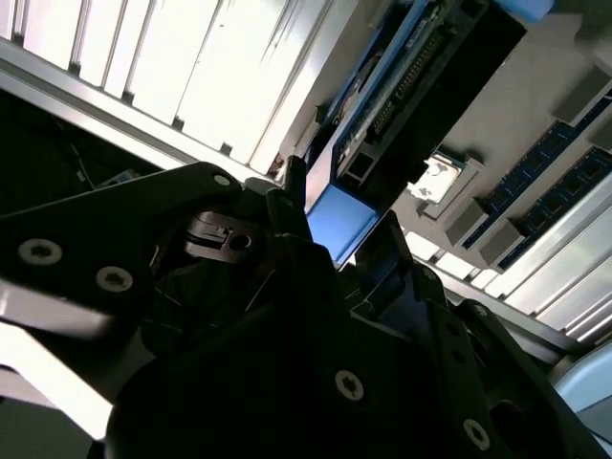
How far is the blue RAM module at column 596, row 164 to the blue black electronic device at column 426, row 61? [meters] 0.217 meters
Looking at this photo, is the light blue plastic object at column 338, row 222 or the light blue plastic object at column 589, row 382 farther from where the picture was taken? The light blue plastic object at column 589, row 382
